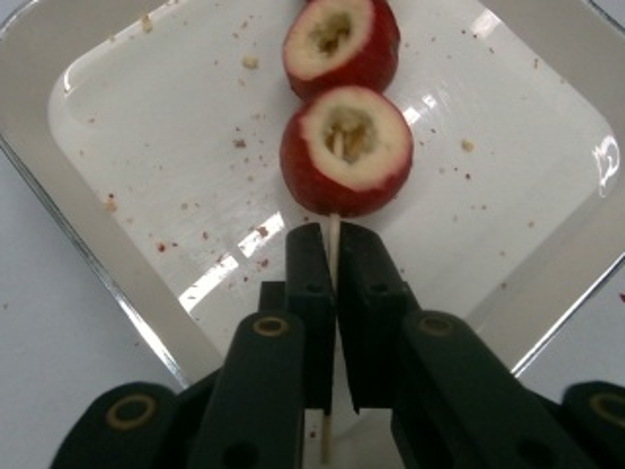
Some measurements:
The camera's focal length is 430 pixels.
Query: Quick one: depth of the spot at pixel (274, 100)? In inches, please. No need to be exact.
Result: 5 in
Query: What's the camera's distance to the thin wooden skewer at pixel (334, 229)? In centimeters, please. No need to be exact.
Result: 9 cm
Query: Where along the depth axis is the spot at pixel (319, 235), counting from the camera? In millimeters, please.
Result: 100 mm
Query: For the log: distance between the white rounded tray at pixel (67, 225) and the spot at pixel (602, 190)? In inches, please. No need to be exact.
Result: 6 in
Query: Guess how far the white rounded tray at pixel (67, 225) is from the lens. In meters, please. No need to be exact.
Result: 0.09 m
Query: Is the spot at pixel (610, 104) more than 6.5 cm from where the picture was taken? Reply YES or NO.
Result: YES
